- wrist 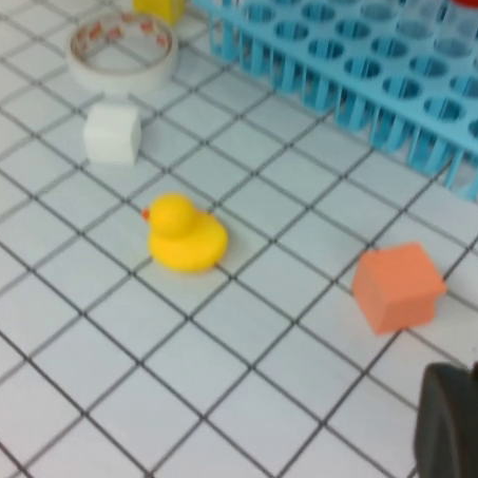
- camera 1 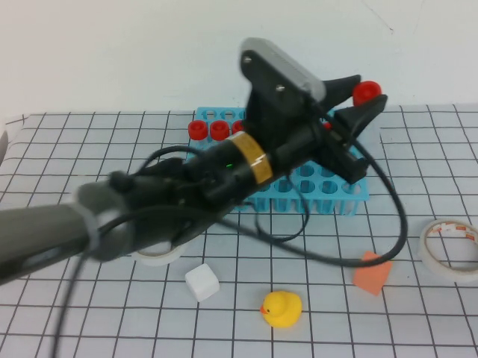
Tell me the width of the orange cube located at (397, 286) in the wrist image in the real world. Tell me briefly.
Roughly 5.1 centimeters.
